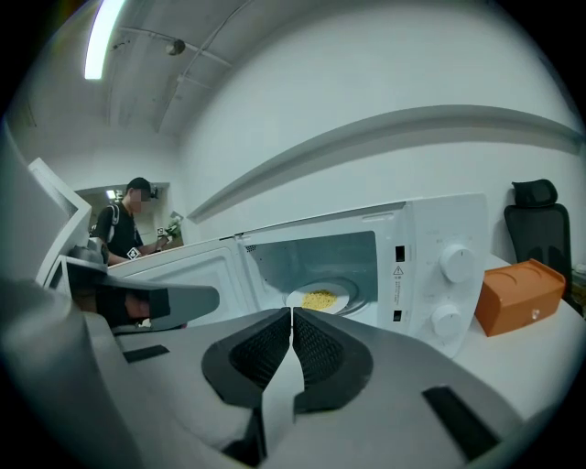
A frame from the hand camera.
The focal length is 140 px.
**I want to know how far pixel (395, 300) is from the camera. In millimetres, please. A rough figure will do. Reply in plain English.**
In camera coordinates, pixel (395, 300) has a depth of 172 mm.

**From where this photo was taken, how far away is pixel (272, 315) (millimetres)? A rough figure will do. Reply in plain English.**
In this image, the depth of pixel (272, 315) is roughly 93 mm.

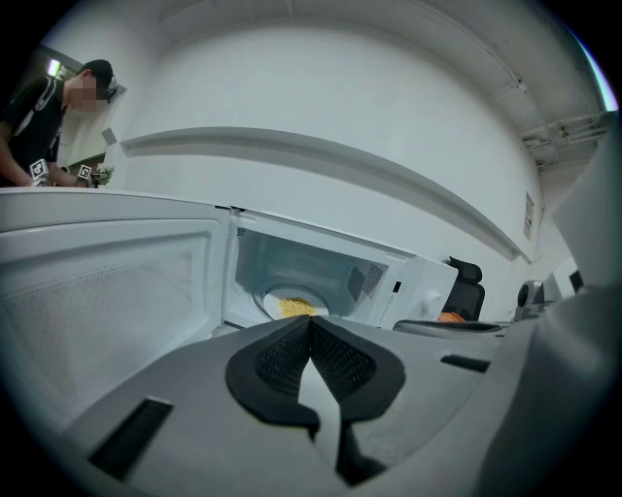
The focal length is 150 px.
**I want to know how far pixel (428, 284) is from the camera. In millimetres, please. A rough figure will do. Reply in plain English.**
In camera coordinates, pixel (428, 284) has a depth of 213 mm.

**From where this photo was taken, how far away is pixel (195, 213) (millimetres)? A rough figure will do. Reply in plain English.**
In this image, the depth of pixel (195, 213) is roughly 154 mm.

